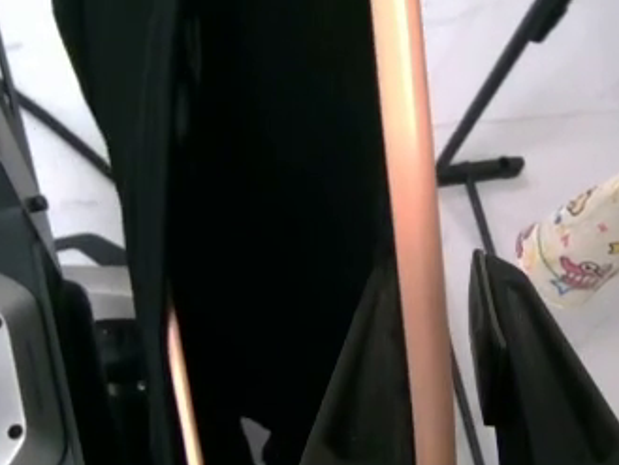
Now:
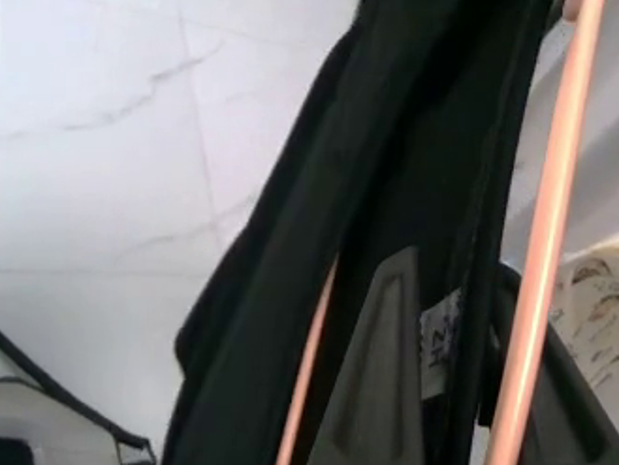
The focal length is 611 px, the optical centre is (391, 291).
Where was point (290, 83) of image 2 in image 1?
out of view
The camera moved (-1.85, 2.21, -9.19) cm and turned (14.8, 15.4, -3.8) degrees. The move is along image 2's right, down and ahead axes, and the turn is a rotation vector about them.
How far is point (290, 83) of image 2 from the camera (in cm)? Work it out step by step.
In image 1: out of view, so can't triangulate
Estimated depth ~ 171.3 cm
